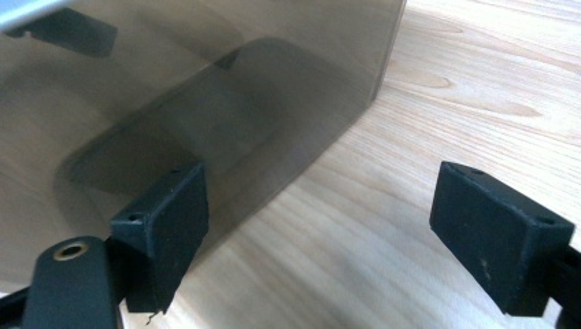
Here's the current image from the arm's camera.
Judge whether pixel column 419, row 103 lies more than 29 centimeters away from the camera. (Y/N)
N
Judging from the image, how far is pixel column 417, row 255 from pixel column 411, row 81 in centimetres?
12.0
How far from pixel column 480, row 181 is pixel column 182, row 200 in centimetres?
7.9
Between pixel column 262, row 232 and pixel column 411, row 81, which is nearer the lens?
pixel column 262, row 232
